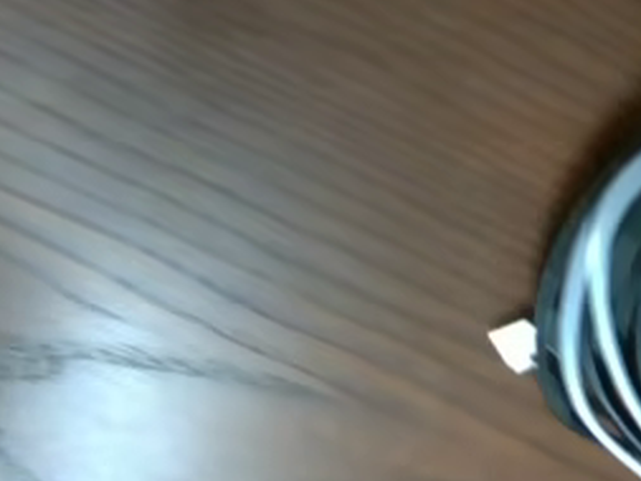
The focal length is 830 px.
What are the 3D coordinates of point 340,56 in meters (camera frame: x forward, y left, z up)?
(0.185, -0.004, 0.041)

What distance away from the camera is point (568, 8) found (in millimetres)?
187

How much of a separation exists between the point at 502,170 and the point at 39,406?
0.433 feet

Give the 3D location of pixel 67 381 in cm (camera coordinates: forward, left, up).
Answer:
(21.0, 6.5, -3.6)

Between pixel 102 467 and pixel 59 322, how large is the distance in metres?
0.045

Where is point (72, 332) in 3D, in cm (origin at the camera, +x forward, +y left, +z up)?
(20.4, 6.2, -2.3)

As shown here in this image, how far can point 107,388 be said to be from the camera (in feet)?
0.694

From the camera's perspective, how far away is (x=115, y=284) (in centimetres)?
20.1

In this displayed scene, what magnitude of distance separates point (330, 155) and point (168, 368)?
0.069m

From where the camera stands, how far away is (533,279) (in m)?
0.212

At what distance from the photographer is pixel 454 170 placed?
19.8 cm

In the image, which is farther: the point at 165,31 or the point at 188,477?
the point at 188,477

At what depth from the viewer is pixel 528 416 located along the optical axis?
0.228 m

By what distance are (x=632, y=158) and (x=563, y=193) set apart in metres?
0.021

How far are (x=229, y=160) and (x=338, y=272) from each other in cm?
3.9

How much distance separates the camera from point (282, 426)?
221mm

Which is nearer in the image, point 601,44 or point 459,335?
point 601,44

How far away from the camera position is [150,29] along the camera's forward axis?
17.9cm

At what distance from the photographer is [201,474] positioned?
22.5cm

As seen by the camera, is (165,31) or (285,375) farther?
(285,375)

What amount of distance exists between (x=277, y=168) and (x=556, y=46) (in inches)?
2.72
